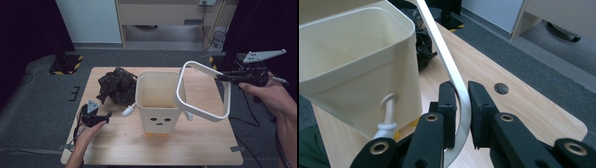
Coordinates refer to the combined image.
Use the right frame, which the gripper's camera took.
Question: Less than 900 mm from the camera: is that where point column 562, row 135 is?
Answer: yes

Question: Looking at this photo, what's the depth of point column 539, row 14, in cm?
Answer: The range from the camera to point column 539, row 14 is 134.7 cm.

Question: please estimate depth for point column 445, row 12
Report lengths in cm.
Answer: Seen from the camera, point column 445, row 12 lies at a depth of 177.1 cm.

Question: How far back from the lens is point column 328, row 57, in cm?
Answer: From where the picture was taken, point column 328, row 57 is about 29.2 cm away.

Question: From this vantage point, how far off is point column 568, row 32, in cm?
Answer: Along the camera's viewing axis, point column 568, row 32 is 163.1 cm out.

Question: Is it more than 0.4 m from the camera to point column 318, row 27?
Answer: no

